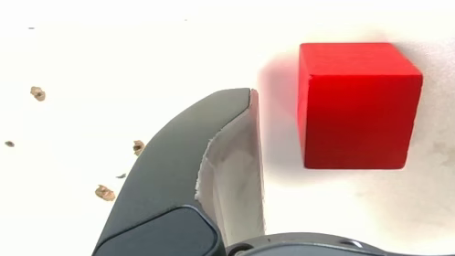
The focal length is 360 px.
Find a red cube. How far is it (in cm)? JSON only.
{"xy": [359, 92], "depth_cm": 12.6}
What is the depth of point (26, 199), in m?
0.209
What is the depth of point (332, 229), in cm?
21.3
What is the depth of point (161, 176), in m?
0.082
